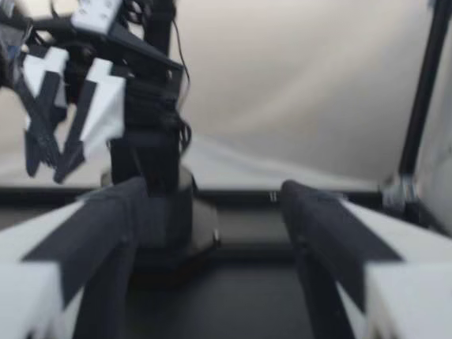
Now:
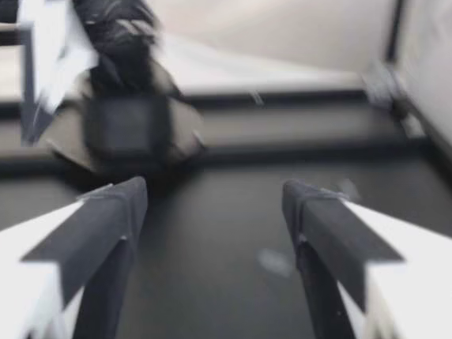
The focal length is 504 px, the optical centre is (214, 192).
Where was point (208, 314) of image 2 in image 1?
out of view
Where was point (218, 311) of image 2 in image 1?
out of view
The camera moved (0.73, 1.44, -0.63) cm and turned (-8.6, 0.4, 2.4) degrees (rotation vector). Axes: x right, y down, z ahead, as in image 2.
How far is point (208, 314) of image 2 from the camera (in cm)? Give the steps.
In image 1: out of view, so can't triangulate
Depth: about 47.2 cm
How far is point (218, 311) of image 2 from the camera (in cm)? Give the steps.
In image 1: out of view, so can't triangulate
Depth: about 47.4 cm
